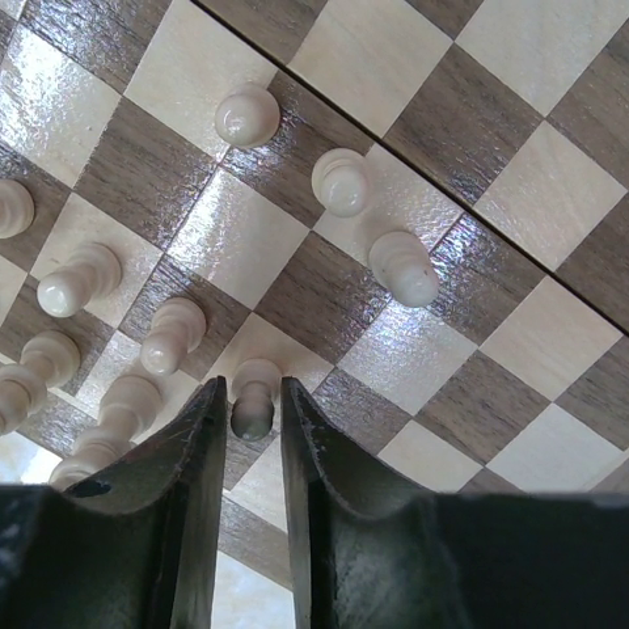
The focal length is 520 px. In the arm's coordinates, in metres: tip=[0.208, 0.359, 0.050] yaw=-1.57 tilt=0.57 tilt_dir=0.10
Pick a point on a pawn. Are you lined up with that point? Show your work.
Pawn: pixel (91, 275)
Where the gripper would land: (254, 388)
Offset right in the image ≈ -0.044 m
Offset up in the image ≈ 0.033 m
Image right, in the arm's axes = (cos(yaw), sin(yaw)) = (cos(-1.57), sin(-1.57)) = (0.001, -1.000)
Image up, in the arm's axes = (-sin(yaw), cos(yaw)) = (1.000, 0.001)
Move = offset right × image right + offset up × image up = -0.044 × (0.001, -1.000) + 0.033 × (1.000, 0.001) = (0.033, 0.044) m
Goal = tip + move = (0.208, 0.359) + (0.033, 0.044) = (0.241, 0.403) m
Distance to move = √(0.033² + 0.044²) = 0.055 m
Lined up (within 0.02 m)? 0.055 ≥ 0.02, so no
